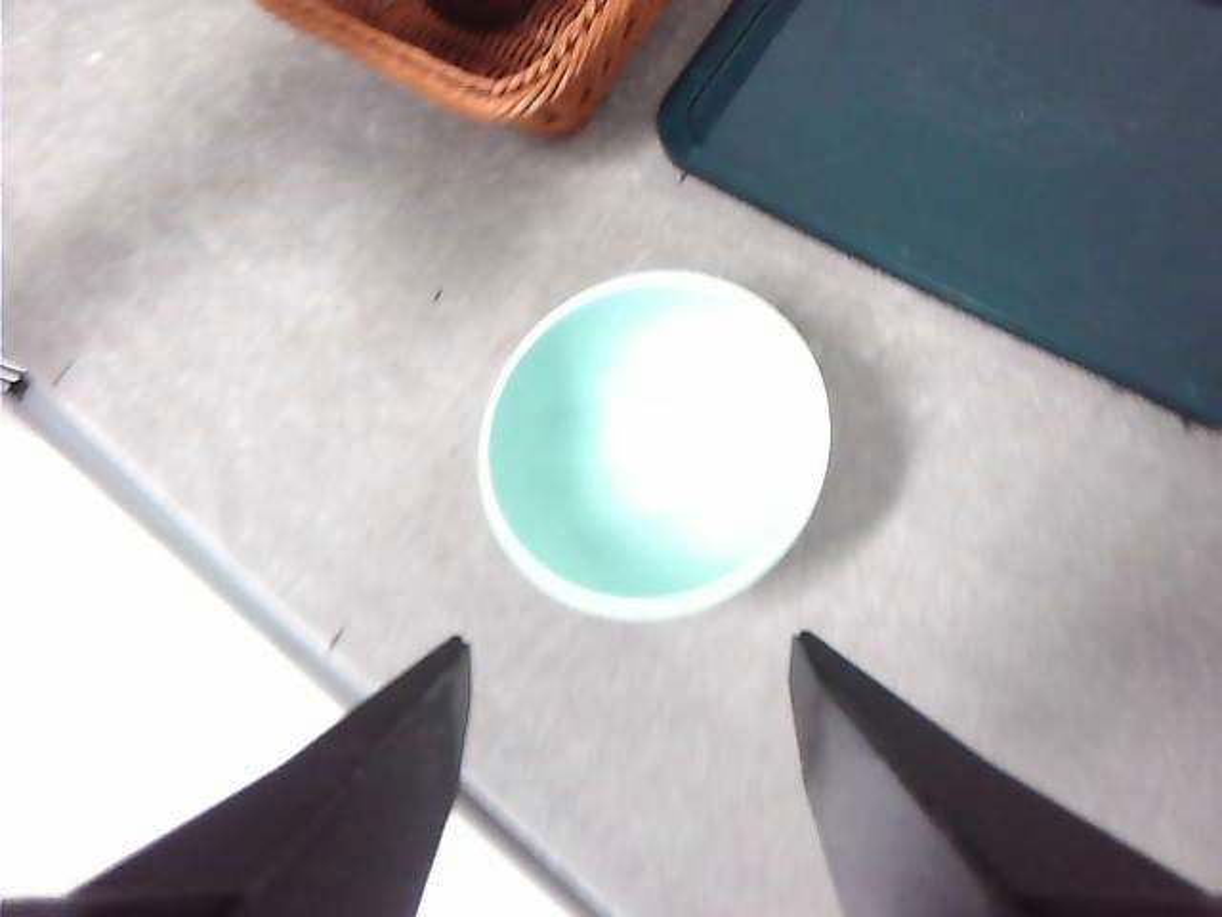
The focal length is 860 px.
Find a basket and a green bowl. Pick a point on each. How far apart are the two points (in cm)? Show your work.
Basket: at (541, 75), depth ≈ 33.4 cm
Green bowl: at (655, 438), depth ≈ 34.7 cm
Gap in the image plane ≈ 14.7 cm
Depth gap = 34.7 − 33.4 = 1.3 cm
Straight-line distance = √(gap in the image plane² + depth gap²) = √(14.7² + 1.3²) = 14.8 cm
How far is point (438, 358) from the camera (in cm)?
38.6
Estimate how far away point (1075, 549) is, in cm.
29.2
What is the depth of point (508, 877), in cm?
31.4
